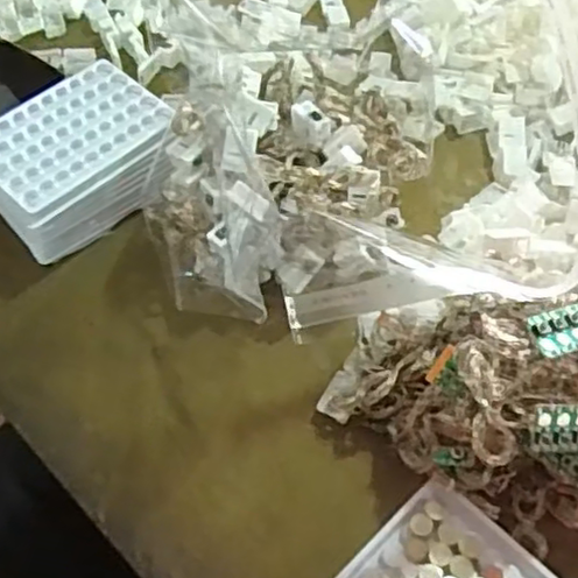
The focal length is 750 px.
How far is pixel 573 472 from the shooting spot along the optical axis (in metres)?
0.361

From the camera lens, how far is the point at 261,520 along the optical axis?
39.7 cm

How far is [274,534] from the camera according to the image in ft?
1.287

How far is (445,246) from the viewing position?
0.479 m

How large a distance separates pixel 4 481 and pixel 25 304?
0.120 metres

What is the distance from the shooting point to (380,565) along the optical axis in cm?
37.1

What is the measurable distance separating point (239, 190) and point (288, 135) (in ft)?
0.214

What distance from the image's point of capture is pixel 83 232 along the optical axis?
0.501m

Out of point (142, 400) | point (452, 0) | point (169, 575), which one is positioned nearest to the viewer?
point (169, 575)

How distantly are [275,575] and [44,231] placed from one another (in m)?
0.251

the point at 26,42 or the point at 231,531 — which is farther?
the point at 26,42

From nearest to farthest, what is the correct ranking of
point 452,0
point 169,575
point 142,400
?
point 169,575, point 142,400, point 452,0

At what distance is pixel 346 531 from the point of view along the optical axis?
0.393 metres

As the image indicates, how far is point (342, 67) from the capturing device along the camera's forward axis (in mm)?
609

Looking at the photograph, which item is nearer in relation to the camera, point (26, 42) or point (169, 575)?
point (169, 575)

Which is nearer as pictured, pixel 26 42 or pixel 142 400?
pixel 142 400

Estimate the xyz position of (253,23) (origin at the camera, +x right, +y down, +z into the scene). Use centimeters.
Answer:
(-2.9, -22.2, 62.5)

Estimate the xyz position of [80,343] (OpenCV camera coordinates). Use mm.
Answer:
(-129, 34, 469)

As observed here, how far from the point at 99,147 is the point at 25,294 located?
0.352 feet

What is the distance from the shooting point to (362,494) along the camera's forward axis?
40.6cm

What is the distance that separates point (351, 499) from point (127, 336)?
0.565 ft

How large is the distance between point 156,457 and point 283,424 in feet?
0.242

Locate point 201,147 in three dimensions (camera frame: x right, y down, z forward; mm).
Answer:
(-53, -87, 458)
